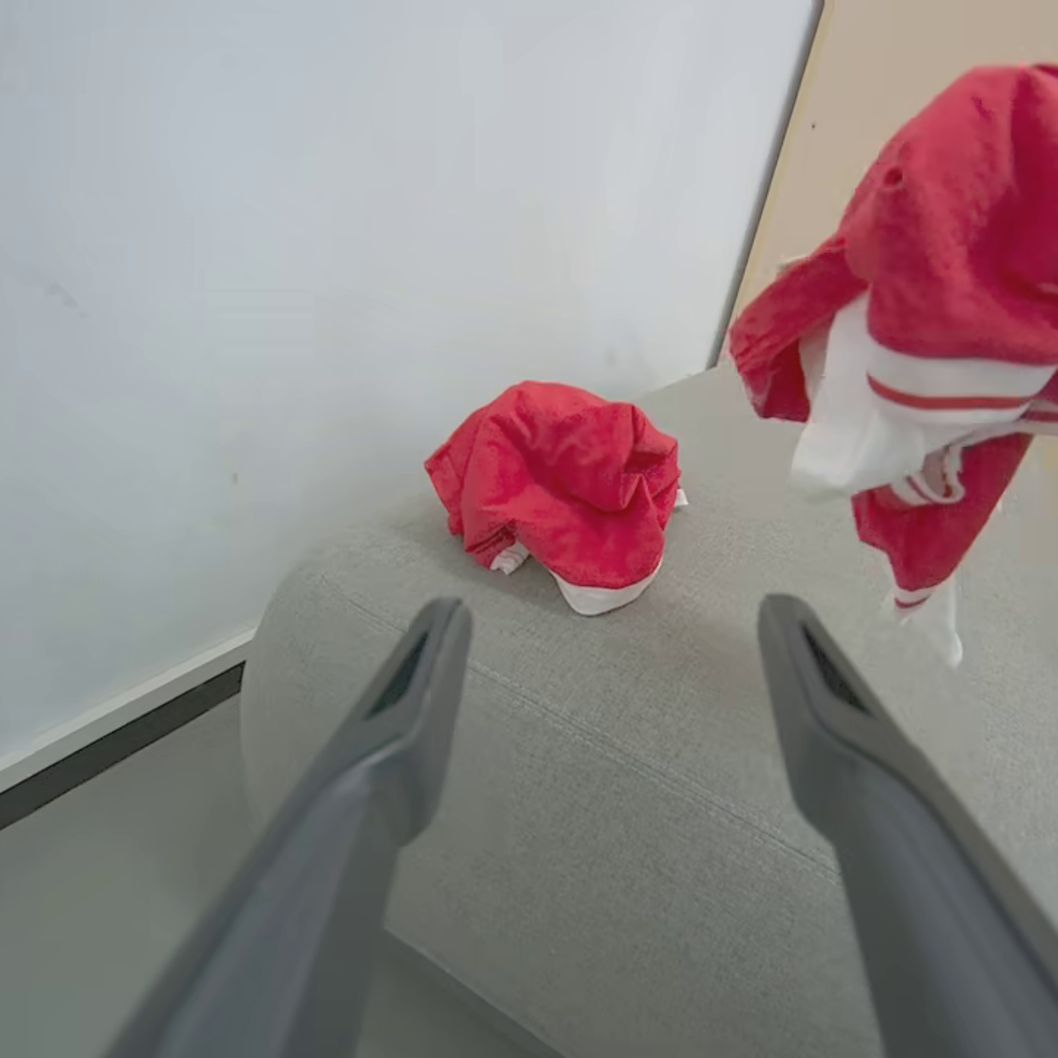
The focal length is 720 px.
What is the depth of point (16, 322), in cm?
45.3
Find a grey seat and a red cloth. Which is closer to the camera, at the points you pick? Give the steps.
Grey seat: pixel (619, 894), depth ~ 38.0 cm
Red cloth: pixel (554, 472), depth ~ 45.4 cm
Depths: 38.0 < 45.4
Closer: grey seat
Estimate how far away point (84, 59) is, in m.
0.423
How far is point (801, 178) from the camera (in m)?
1.478
